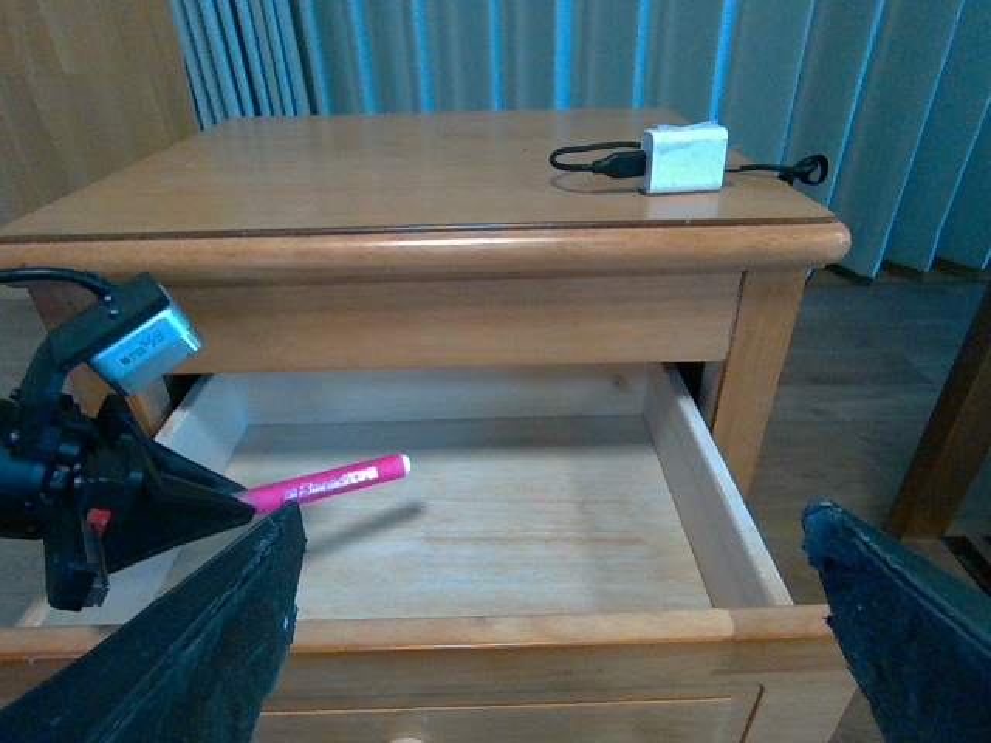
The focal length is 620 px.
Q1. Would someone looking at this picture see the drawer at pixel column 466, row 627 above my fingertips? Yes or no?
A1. No.

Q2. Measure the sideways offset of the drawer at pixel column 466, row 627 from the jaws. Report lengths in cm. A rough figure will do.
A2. 2 centimeters to the left.

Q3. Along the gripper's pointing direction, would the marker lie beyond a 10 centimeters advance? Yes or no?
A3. Yes.

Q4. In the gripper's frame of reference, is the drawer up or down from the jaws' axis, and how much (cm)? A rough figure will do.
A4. 13 centimeters down.

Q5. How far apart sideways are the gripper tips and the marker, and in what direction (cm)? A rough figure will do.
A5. 11 centimeters to the left.

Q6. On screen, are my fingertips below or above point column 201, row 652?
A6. Above.

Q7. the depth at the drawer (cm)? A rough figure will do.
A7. 23 centimeters.

